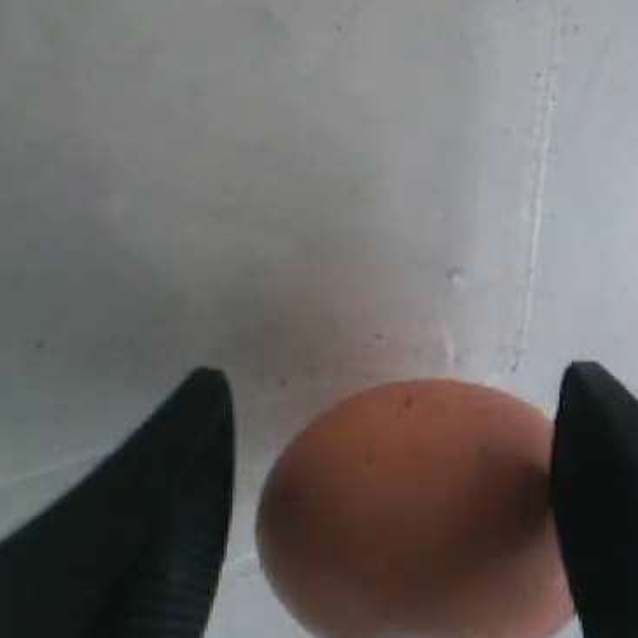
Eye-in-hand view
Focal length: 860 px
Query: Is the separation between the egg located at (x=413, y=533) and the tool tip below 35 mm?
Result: yes
